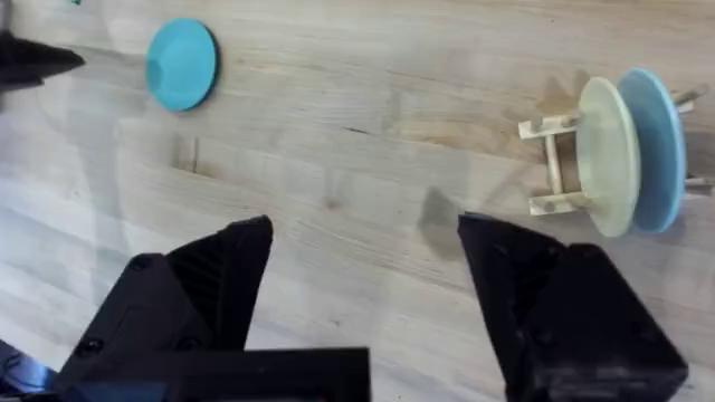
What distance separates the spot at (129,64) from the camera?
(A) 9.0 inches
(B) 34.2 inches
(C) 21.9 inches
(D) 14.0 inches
(C) 21.9 inches
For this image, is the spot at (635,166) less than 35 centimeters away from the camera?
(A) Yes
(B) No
(A) Yes
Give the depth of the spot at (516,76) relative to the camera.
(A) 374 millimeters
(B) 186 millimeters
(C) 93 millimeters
(A) 374 millimeters
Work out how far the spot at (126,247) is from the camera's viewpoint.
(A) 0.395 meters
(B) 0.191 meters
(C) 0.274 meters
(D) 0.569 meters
(D) 0.569 meters
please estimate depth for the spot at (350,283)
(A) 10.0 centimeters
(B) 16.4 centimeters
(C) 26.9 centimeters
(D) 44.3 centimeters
(D) 44.3 centimeters
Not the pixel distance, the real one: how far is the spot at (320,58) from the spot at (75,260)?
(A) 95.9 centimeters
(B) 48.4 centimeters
(B) 48.4 centimeters
